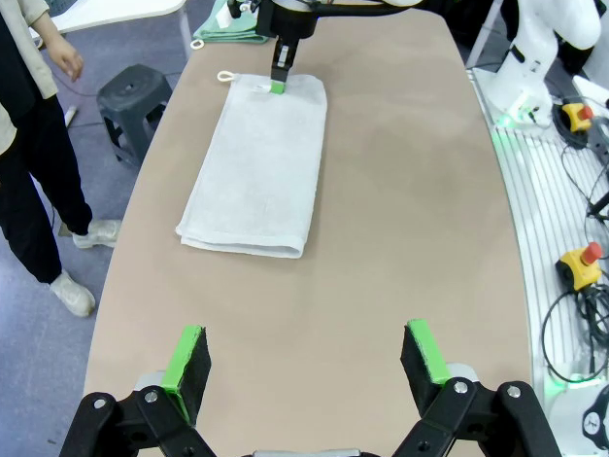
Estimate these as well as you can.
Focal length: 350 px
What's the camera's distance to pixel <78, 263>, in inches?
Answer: 53.6 inches.
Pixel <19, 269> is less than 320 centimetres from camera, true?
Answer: Yes.
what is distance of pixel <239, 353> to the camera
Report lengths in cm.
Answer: 39.7 centimetres.
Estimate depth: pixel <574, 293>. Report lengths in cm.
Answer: 57.3 centimetres.
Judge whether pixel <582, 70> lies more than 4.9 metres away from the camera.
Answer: No.
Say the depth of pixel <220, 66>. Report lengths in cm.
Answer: 63.8 centimetres.
